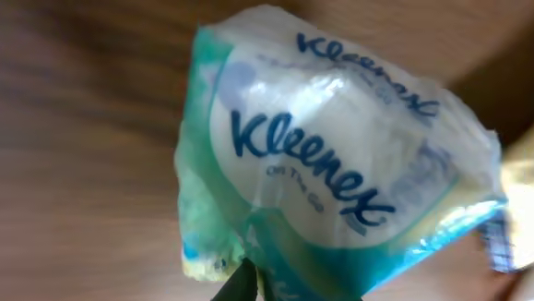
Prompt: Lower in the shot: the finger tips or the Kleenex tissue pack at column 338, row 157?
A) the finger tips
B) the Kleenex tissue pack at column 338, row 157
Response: A

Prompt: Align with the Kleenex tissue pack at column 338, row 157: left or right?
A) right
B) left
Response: A

